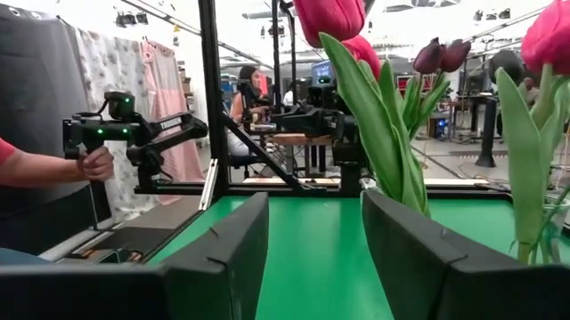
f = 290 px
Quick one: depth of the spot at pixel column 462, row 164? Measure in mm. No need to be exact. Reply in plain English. Relative to the camera, the spot at pixel column 462, row 164 sits at a depth of 3900 mm.
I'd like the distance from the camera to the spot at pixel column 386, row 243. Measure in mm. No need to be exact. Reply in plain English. The z-distance from the camera to the spot at pixel column 386, row 243 is 84 mm.
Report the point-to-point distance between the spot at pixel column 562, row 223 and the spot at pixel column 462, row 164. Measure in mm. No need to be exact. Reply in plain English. From the spot at pixel column 562, row 223 to the spot at pixel column 462, row 164 it is 4171 mm.
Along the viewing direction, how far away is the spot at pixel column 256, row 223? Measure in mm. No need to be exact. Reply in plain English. The depth of the spot at pixel column 256, row 223 is 84 mm.
